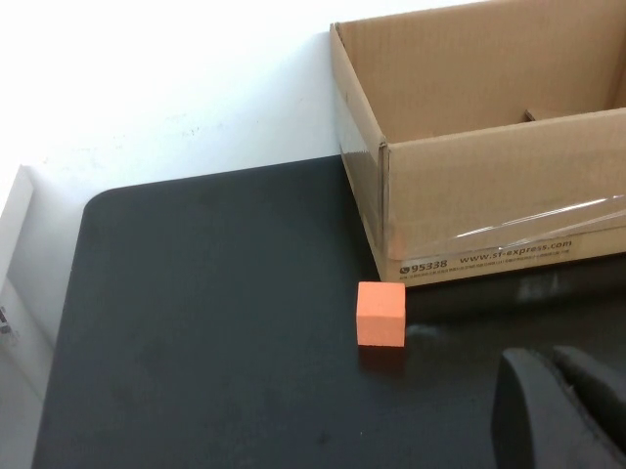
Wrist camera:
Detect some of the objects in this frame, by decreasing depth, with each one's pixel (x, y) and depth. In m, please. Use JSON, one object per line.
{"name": "orange cube", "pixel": [380, 314], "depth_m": 0.449}
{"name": "brown cardboard box", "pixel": [477, 139], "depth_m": 0.406}

